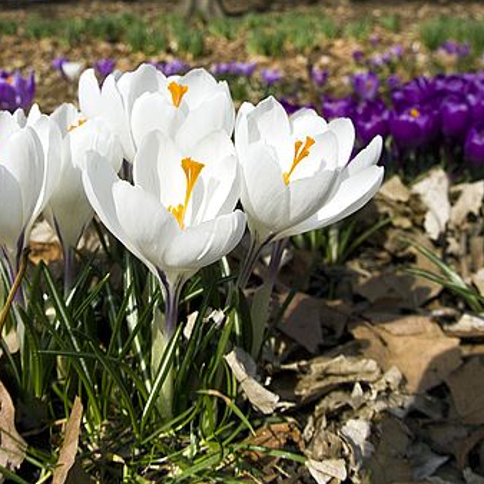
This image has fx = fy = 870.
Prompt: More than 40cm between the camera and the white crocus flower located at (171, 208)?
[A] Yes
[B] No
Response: B

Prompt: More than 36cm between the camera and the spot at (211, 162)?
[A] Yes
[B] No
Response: B

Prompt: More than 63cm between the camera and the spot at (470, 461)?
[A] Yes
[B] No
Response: B

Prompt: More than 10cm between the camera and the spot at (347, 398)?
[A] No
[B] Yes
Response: B

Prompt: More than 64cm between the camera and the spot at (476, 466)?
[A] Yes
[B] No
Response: B

